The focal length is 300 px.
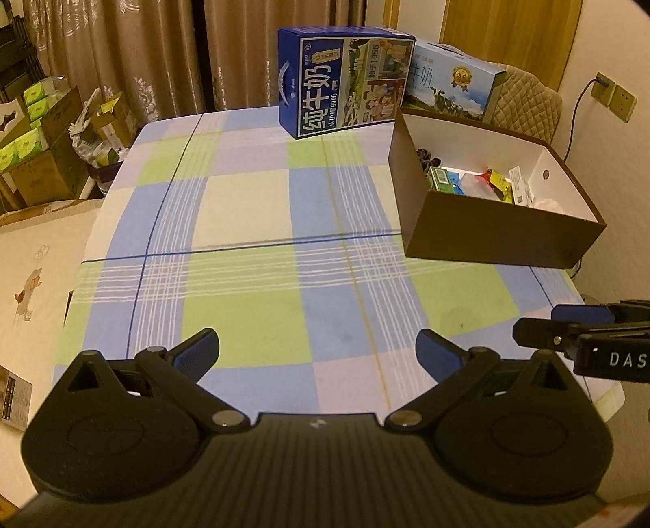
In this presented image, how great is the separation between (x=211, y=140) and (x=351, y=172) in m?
0.31

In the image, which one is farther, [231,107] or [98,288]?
[231,107]

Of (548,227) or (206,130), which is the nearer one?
(548,227)

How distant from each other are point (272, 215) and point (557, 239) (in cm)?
44.4

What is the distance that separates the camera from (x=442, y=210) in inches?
13.45

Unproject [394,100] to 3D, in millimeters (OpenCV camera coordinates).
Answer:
(179, -369, 626)

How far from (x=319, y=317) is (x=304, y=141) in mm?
391

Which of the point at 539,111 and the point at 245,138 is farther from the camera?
the point at 539,111

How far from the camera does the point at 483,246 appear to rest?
1.255ft

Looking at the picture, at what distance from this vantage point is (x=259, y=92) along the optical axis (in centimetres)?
143.9

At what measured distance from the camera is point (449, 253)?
0.40 metres

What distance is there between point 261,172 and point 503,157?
48.8 centimetres

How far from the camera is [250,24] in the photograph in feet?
3.75

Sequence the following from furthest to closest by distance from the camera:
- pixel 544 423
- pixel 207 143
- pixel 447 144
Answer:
pixel 207 143 → pixel 447 144 → pixel 544 423

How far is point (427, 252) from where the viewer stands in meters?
0.40

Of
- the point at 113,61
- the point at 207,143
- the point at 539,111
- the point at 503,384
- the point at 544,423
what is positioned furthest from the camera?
the point at 113,61

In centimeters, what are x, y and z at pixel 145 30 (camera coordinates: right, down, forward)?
(-86.7, -114.2, 100.8)

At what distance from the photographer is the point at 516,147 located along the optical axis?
1.619ft

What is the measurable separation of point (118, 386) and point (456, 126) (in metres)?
0.59

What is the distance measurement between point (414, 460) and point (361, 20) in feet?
5.36

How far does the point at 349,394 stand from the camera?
29.1 cm

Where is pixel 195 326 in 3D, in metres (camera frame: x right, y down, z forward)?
(-0.146, 0.082, 0.332)

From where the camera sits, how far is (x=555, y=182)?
1.489ft
